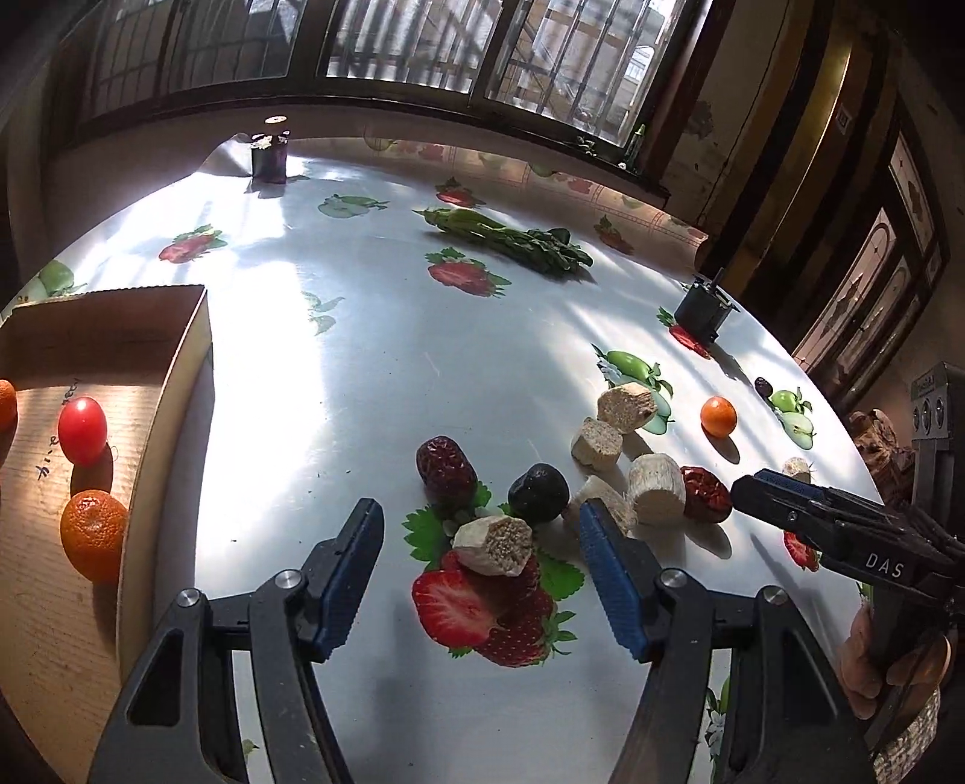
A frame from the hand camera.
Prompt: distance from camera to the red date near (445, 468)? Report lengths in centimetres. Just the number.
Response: 14.9

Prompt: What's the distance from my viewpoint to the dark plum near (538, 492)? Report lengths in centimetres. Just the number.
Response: 15.3

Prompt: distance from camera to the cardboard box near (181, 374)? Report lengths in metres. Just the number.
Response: 0.128

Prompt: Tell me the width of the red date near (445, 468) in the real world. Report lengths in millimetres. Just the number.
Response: 20

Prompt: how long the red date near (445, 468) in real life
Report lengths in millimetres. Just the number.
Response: 32

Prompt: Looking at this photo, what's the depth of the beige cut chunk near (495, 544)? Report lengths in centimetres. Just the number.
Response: 12.8

